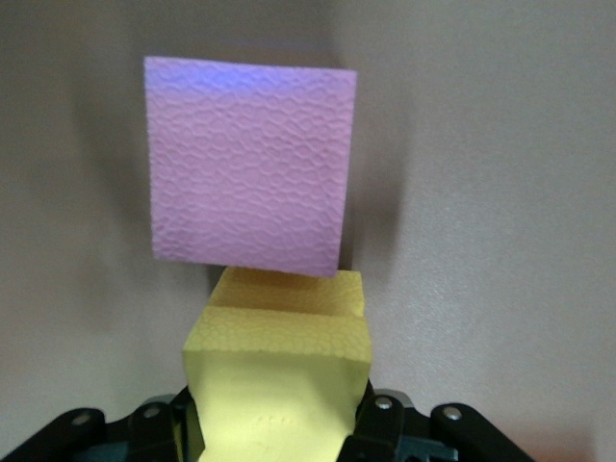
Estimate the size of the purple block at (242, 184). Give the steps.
True size ~ 5.7 cm
Opposite edges: (236, 265), (251, 65)
Size in the image = sqrt((251 - 236)**2 + (265 - 65)**2) = 201 px
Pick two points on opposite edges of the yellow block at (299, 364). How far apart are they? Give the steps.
True size ~ 5.6 cm
Opposite edges: (185, 364), (369, 364)
Size in the image = 369 - 185 = 184 px
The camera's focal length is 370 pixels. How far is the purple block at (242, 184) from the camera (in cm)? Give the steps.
Depth = focal length * true size / size in the image = 370 * 5.7 / 201 = 10.5 cm
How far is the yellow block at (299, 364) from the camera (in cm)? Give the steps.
Depth = focal length * true size / size in the image = 370 * 5.6 / 184 = 11.3 cm
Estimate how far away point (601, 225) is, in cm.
16.1
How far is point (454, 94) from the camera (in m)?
0.154
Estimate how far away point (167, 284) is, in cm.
19.3
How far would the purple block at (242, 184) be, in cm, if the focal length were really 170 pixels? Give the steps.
Depth = focal length * true size / size in the image = 170 * 5.7 / 201 = 4.8 cm
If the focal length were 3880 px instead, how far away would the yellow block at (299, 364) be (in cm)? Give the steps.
Depth = focal length * true size / size in the image = 3880 * 5.6 / 184 = 118.1 cm
